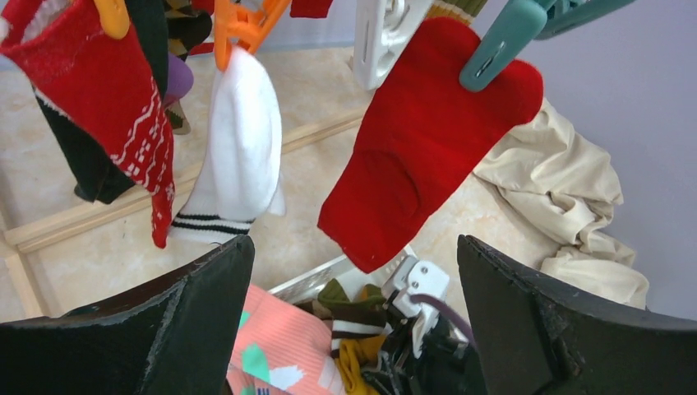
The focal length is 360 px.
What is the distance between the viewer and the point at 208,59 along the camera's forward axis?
62.4 cm

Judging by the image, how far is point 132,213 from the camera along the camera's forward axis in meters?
0.465

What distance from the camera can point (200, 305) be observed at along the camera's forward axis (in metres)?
0.099

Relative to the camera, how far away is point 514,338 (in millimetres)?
96

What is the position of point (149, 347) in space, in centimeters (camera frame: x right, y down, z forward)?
(-4.4, 3.2, 7.5)

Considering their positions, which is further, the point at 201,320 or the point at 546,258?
the point at 546,258

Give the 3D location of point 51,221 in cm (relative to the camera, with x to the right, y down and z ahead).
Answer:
(-34.5, 2.8, 39.9)

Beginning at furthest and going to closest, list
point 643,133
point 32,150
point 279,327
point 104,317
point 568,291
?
point 643,133, point 32,150, point 279,327, point 568,291, point 104,317

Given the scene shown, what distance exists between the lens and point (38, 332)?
49mm

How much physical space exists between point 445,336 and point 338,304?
0.492ft

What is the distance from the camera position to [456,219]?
0.628 m

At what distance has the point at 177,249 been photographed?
1.509ft

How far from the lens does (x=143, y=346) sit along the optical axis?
0.239 feet

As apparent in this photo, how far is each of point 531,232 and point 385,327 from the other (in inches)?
15.98

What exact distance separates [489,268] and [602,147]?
2.270 feet

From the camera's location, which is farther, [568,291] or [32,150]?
[32,150]

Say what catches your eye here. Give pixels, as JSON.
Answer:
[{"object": "red sock", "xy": [410, 156]}, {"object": "teal clip", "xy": [501, 49]}]

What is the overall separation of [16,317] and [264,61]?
51.7 centimetres
